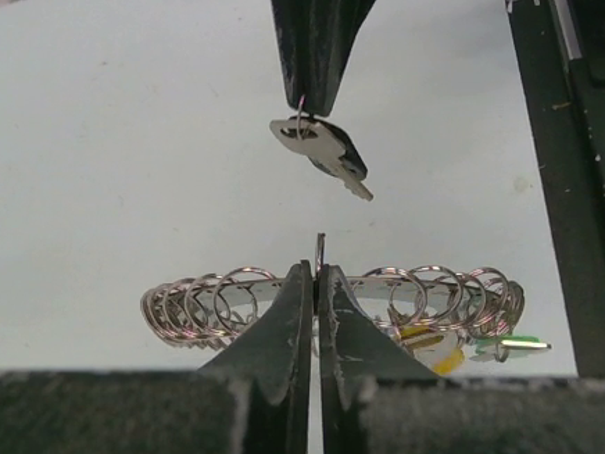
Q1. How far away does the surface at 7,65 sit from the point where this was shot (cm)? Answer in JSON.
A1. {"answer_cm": 73.2}

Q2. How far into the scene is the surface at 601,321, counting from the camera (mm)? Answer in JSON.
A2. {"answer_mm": 364}

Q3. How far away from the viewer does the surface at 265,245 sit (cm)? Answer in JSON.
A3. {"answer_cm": 47.6}

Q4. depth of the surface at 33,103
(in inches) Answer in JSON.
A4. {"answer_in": 26.7}

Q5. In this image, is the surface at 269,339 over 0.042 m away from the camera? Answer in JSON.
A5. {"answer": true}

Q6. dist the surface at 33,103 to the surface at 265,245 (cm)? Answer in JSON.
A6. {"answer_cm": 40.1}

